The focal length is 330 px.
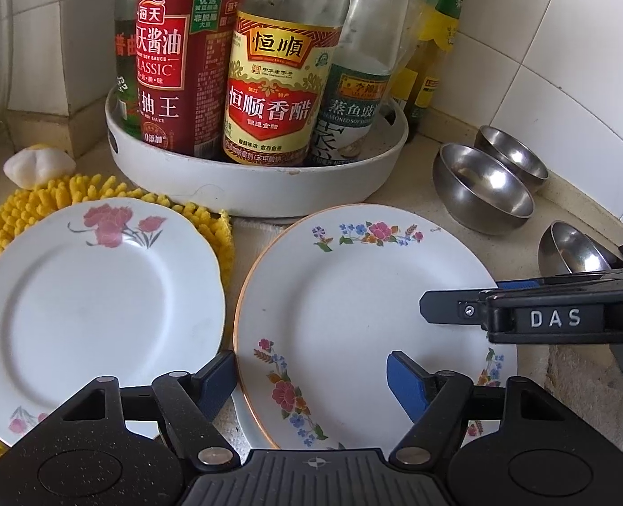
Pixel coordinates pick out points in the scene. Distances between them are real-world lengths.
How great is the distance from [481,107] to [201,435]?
0.473 meters

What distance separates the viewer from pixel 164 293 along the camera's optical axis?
0.555 ft

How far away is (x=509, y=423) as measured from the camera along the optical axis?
0.205 feet

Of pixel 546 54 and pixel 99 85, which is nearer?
pixel 99 85

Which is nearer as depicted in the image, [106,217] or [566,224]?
[106,217]

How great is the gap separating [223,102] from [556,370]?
316 millimetres

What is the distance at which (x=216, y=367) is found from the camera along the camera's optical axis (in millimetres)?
116

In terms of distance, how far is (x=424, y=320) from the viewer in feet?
0.565

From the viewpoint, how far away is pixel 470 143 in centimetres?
40.9

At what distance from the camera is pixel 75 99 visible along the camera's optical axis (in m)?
0.237

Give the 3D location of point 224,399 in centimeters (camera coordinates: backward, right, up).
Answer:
(-11.5, -3.3, -5.5)

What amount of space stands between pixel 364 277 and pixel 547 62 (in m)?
0.407

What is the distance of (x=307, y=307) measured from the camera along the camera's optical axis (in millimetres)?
163

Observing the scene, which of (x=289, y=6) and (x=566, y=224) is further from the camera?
(x=566, y=224)

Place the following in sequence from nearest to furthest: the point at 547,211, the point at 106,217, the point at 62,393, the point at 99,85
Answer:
the point at 62,393, the point at 106,217, the point at 99,85, the point at 547,211

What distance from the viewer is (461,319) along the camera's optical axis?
14.9 centimetres

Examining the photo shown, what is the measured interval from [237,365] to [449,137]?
1.355ft

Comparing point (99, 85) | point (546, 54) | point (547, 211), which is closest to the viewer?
point (99, 85)

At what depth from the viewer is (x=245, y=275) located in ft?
0.673

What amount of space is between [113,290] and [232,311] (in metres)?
0.072

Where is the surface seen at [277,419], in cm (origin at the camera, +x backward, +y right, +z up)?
(-12.9, -1.4, -7.0)

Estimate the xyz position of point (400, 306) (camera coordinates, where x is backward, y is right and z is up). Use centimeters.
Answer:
(-17.5, 4.8, -2.9)

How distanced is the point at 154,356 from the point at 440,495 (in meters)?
0.143
